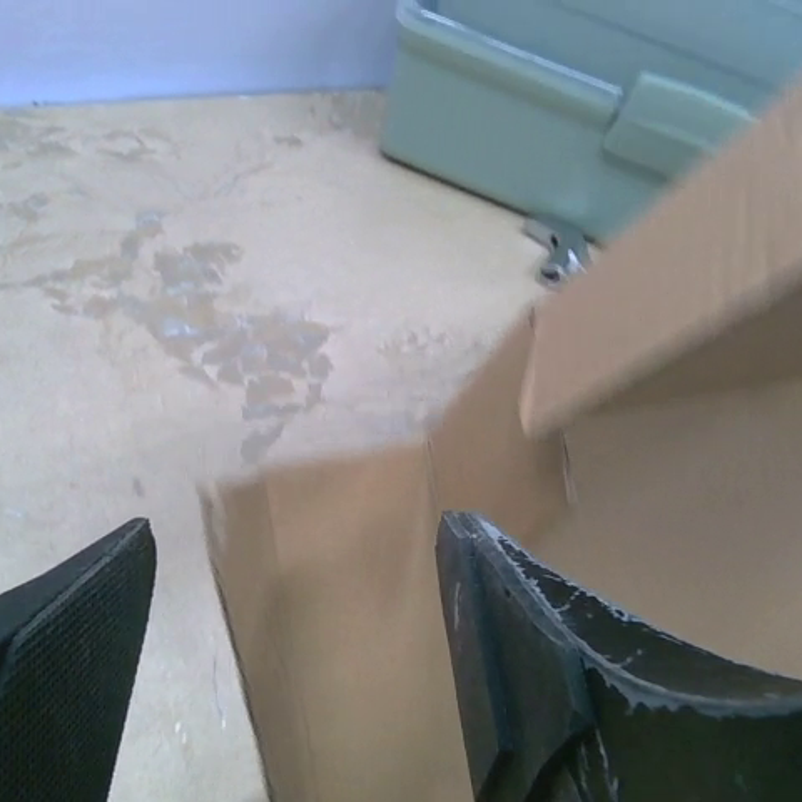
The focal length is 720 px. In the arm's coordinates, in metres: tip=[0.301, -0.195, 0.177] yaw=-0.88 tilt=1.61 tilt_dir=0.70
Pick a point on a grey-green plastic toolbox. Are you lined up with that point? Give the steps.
Grey-green plastic toolbox: at (562, 99)
Going straight down, the gripper lands at: (224, 775)
Error right in the image ≈ 0.175 m
Error up in the image ≈ 0.412 m
Image right, in the arm's axes = (cos(yaw), sin(yaw)) = (cos(-0.88), sin(-0.88)) = (0.637, -0.771)
Image up, in the arm's axes = (-sin(yaw), cos(yaw)) = (0.771, 0.637)
Move = error right · image right + error up · image up = 0.175 · (0.637, -0.771) + 0.412 · (0.771, 0.637) = (0.429, 0.128) m
Target = tip + move = (0.301, -0.195) + (0.429, 0.128) = (0.730, -0.067) m
Length of the move = √(0.429² + 0.128²) = 0.448 m
Lined up (within 0.02 m)? 0.448 ≥ 0.02, so no
